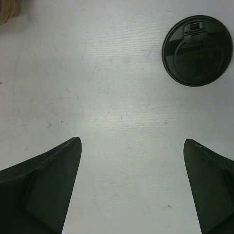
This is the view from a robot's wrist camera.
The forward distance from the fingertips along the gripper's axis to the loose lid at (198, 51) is 144 mm.
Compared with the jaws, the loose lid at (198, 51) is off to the right.
